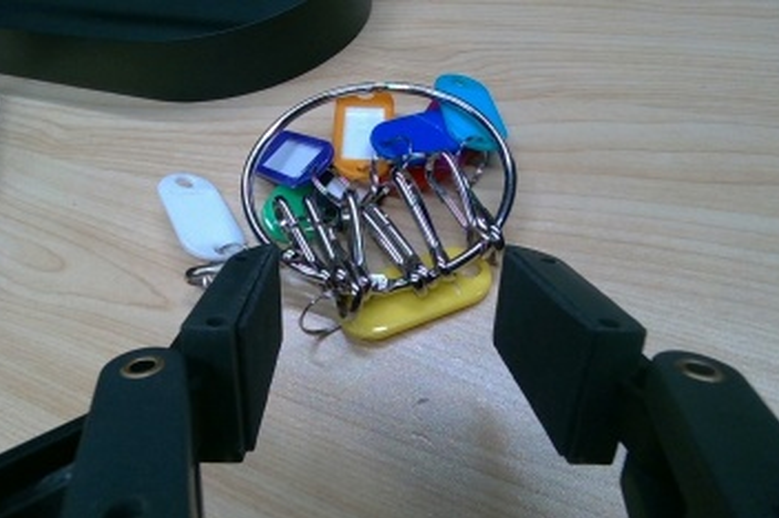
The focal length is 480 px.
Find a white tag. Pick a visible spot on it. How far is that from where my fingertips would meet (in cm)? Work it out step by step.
Where the fingertips would meet: pixel (389, 293), depth ≈ 11.2 cm
White tag: pixel (204, 222), depth ≈ 16.3 cm
Ahead = object depth - fingertip depth = 16.3 - 11.2 = 5.1 cm
Right of the fingertips ≈ -5.8 cm
Down from the fingertips ≈ -2.1 cm
Distance = √(ahead² + right² + down²) = √(5.1² + (-5.8)² + (-2.1)²) = 8.0 cm
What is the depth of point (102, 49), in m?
0.21
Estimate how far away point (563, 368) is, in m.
0.08
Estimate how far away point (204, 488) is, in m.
0.12
